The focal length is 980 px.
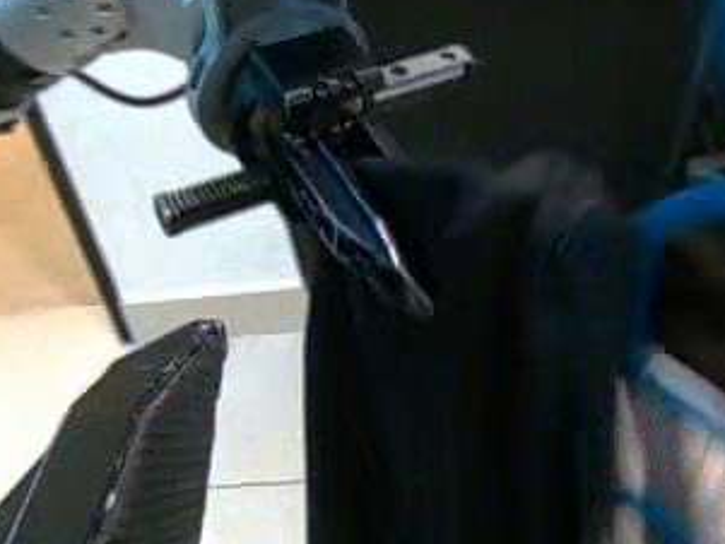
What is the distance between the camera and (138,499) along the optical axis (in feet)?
0.28

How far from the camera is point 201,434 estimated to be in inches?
4.17

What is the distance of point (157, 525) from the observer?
3.50 inches

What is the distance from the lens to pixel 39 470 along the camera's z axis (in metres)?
0.09

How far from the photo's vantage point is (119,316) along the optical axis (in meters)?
1.52

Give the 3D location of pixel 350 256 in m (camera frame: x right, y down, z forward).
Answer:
(-0.004, -0.006, 0.301)

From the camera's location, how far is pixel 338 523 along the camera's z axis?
366 millimetres

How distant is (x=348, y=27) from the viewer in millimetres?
327

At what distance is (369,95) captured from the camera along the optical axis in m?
0.32

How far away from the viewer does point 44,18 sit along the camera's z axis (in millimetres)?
392

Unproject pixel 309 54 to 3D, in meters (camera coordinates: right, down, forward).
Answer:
(-0.017, -0.072, 0.318)
